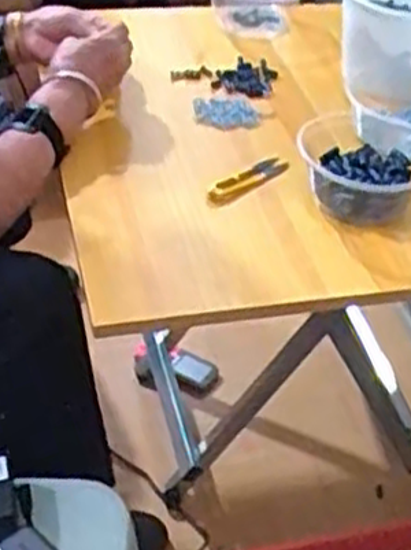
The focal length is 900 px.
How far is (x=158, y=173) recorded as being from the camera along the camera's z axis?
93.3cm

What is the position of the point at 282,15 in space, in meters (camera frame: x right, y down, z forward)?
(0.105, -0.350, 1.225)

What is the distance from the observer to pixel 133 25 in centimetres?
117.6

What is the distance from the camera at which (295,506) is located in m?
1.279

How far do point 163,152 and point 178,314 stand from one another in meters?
0.267

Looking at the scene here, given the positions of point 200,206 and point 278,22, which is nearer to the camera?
point 200,206

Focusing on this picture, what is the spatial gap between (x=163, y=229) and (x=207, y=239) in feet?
0.154

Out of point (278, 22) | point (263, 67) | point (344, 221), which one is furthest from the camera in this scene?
point (278, 22)

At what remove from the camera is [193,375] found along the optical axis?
1.413 metres

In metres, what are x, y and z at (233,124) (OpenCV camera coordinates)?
(0.032, -0.170, 1.021)

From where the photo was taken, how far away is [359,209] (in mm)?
871

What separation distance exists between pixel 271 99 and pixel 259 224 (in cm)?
21.9

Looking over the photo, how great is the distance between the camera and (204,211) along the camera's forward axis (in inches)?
35.21

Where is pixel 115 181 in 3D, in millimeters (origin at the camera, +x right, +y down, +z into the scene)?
(-92, -96, 939)

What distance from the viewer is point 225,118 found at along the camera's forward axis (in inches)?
40.57

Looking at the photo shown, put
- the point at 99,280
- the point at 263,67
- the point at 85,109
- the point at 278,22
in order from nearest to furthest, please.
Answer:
the point at 99,280 → the point at 85,109 → the point at 263,67 → the point at 278,22

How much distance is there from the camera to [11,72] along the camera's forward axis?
1.122m

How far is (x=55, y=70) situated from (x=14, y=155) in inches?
5.22

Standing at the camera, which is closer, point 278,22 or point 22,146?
point 22,146

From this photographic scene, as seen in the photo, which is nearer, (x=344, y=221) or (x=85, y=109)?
(x=344, y=221)

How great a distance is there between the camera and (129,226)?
2.736 ft

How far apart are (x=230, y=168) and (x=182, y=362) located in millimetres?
535

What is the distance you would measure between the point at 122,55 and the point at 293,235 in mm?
296
